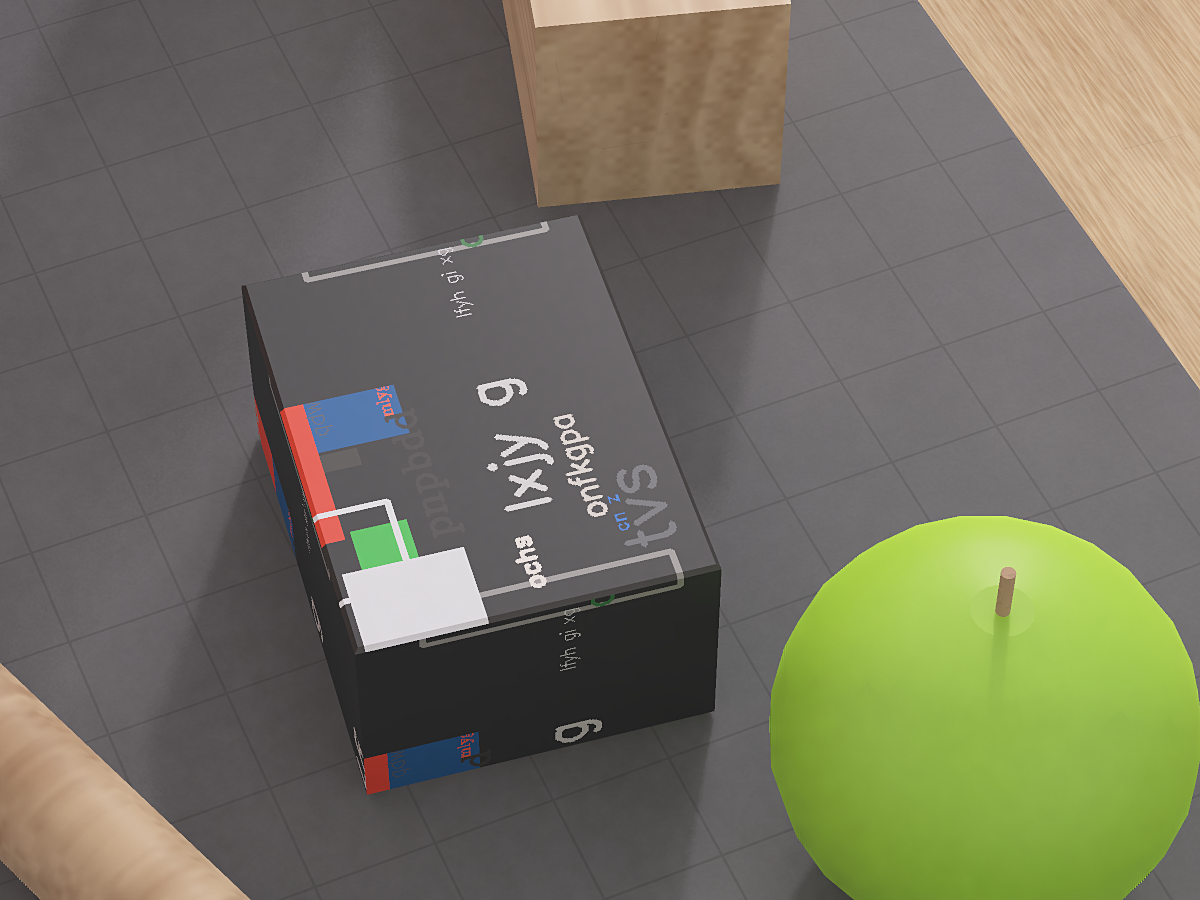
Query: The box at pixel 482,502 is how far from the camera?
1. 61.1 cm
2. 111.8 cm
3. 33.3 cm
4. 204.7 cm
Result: 1.
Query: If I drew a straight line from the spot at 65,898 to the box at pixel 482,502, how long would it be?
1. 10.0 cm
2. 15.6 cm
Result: 1.
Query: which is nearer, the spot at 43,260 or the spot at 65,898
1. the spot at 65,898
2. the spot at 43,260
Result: 1.
